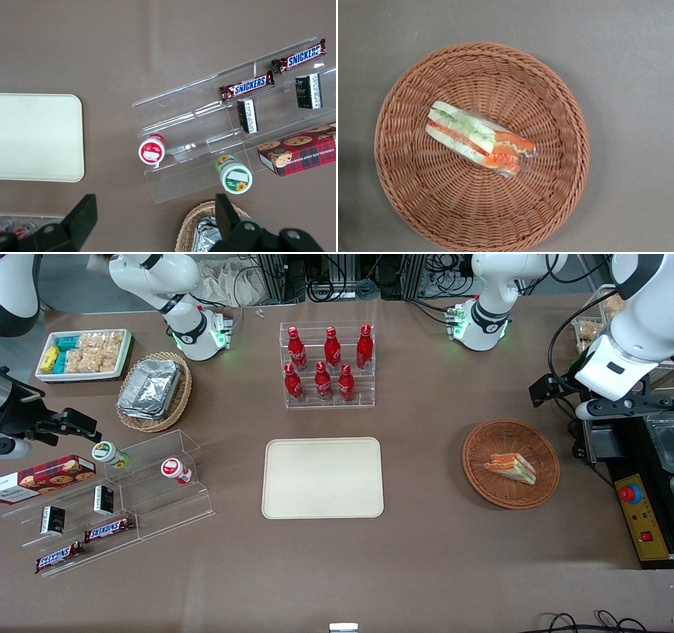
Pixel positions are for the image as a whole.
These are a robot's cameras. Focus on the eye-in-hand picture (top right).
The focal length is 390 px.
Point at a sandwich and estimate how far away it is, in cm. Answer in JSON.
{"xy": [478, 137], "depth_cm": 48.5}
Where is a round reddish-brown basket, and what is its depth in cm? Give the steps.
Pixel: (521, 232)
Edges: (374, 149), (589, 149)
Apparent span = 589 - 374 = 215 px
Physical span ≈ 29.4 cm
Distance from the camera = focal length · physical span / apparent span = 390 · 29.4 / 215 = 53.3 cm
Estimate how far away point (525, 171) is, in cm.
57.9
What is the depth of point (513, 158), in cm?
51.3
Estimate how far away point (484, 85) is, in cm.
55.2
